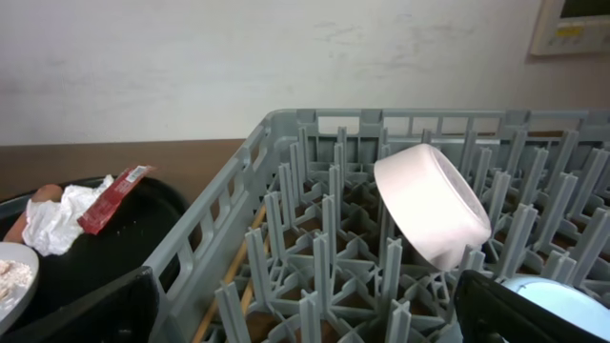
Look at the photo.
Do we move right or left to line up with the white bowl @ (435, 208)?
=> Right.
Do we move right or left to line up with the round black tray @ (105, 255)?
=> Left.
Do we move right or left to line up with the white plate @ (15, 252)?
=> Left.
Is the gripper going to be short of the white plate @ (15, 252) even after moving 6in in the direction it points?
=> Yes.
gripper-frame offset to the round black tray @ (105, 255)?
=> Left 9.1in, down 6.6in and forward 8.3in.
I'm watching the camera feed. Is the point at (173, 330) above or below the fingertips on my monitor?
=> Below.
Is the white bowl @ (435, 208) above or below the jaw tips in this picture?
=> Above.
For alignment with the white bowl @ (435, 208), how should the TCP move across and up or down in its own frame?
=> Right 4.1in and down 2.2in.
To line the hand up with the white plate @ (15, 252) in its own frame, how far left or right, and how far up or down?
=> Left 12.8in and down 6.2in.
